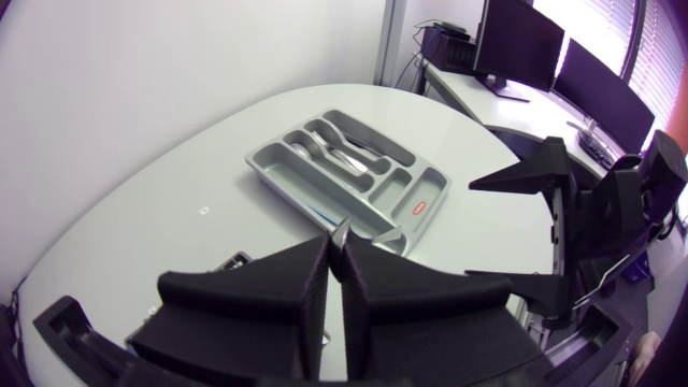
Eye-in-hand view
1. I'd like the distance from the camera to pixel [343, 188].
Approx. 444 millimetres
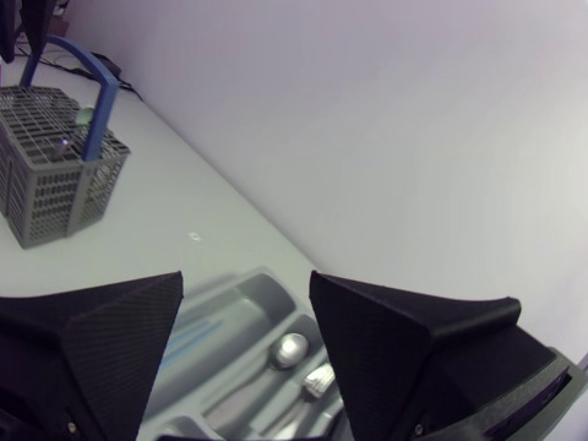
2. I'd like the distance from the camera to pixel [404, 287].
Approx. 602 millimetres
